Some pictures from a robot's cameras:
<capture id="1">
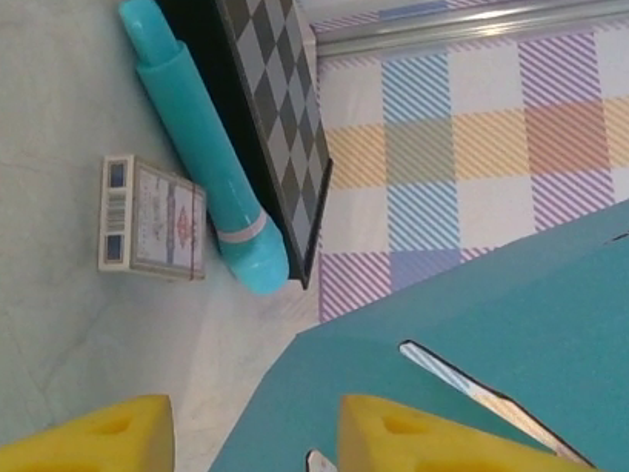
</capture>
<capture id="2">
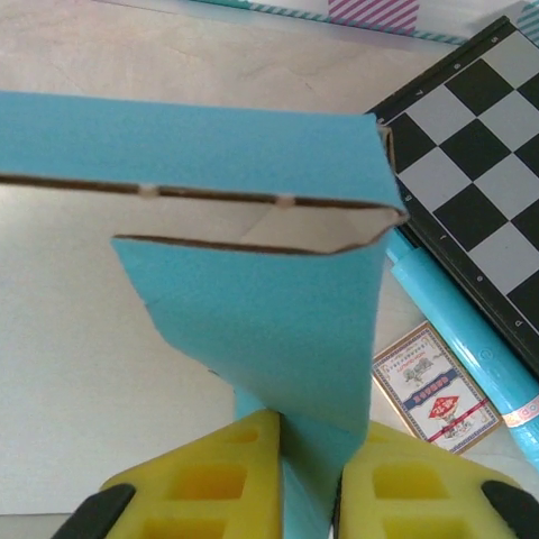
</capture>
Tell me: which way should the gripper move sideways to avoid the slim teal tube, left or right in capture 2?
left

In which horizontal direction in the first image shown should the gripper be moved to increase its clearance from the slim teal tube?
right

